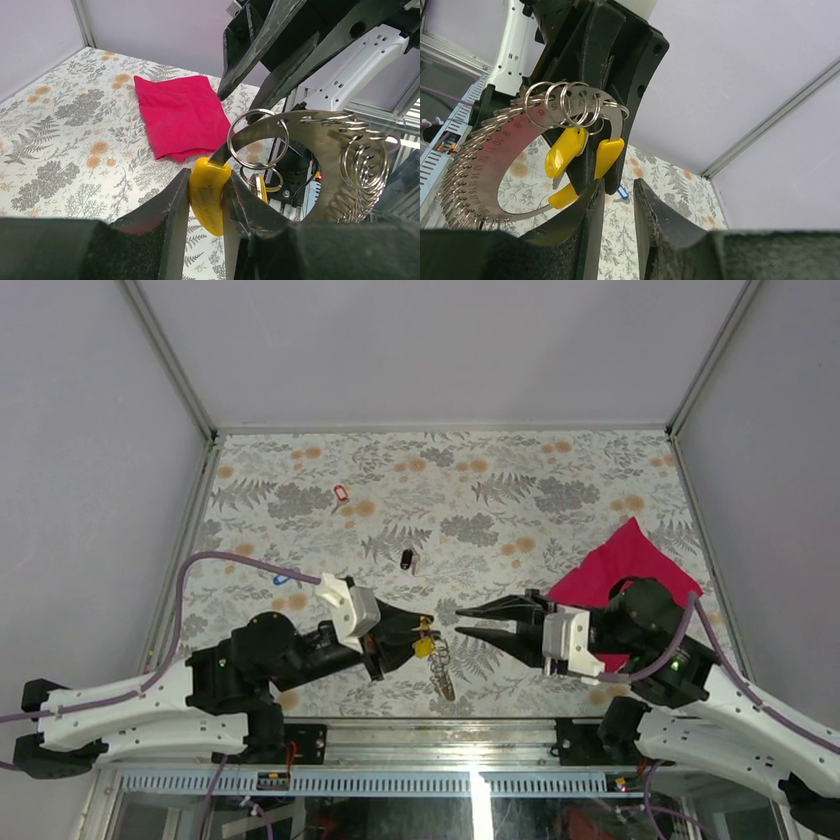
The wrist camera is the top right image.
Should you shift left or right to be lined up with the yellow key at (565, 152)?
left
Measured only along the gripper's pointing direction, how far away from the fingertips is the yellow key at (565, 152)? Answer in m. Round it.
around 0.03 m
